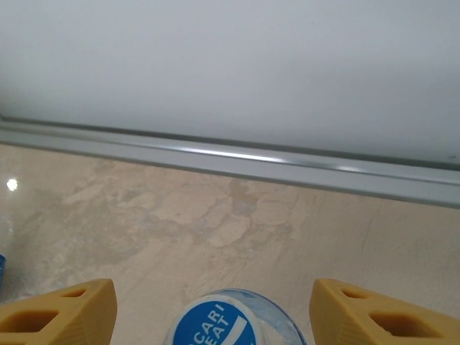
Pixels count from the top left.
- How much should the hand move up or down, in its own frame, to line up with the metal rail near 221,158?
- down by 5.8 centimetres
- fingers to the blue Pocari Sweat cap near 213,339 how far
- 1.3 centimetres
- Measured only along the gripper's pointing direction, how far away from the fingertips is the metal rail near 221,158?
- 25.3 centimetres
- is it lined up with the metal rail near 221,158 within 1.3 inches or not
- no
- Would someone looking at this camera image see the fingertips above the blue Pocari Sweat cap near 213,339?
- yes
